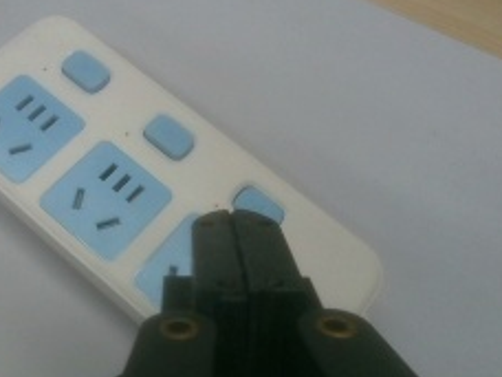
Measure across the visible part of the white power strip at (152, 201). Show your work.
Physical size ~ 7.2 cm
Opposite edges: (91, 280), (212, 126)
Size in the image = sqrt((212 - 91)**2 + (280 - 126)**2) = 196 px
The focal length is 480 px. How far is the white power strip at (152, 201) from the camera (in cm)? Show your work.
Depth = focal length * physical size / size in the image = 480 * 7.2 / 196 = 17.6 cm
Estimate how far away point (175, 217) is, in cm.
16.5
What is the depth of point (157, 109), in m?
0.180
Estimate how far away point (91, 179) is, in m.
0.167
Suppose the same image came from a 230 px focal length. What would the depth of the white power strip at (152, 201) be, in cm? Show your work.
Depth = focal length * physical size / size in the image = 230 * 7.2 / 196 = 8.4 cm
